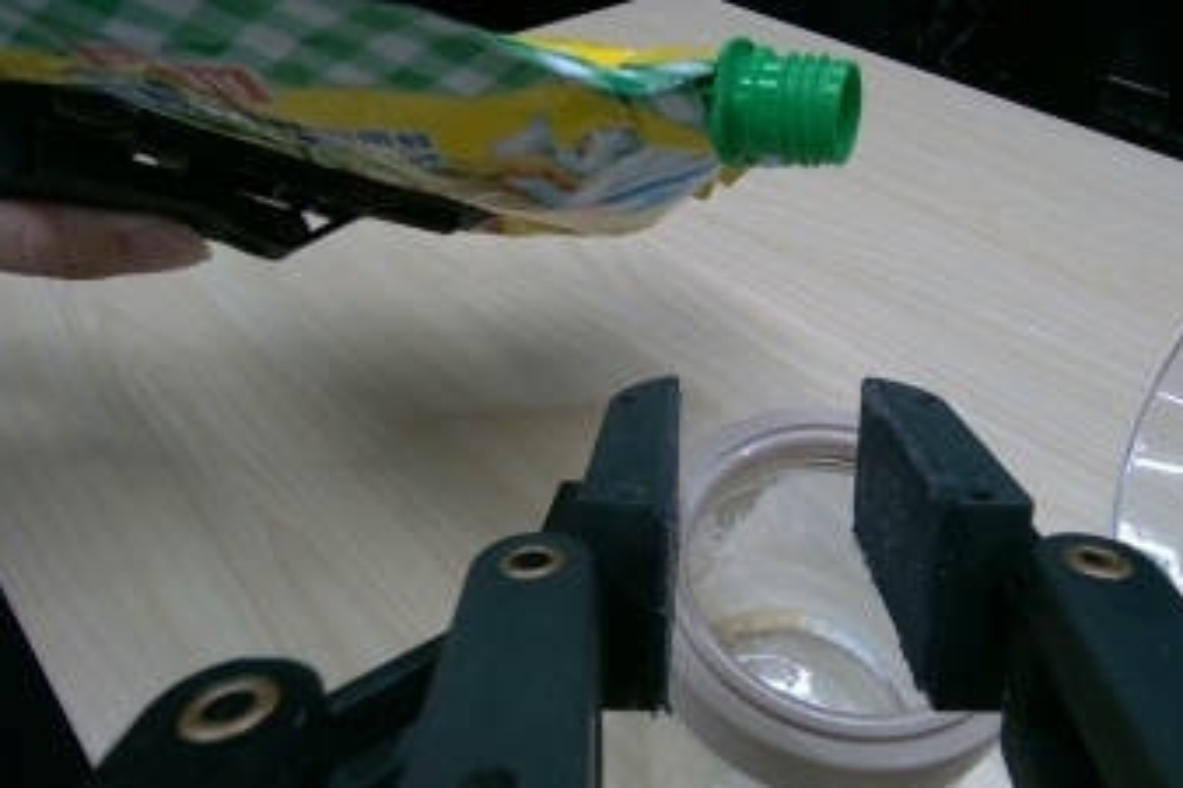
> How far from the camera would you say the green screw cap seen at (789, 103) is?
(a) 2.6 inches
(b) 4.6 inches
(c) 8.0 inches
b
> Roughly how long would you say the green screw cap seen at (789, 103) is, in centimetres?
2.3 centimetres
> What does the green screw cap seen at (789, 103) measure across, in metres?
0.016 metres
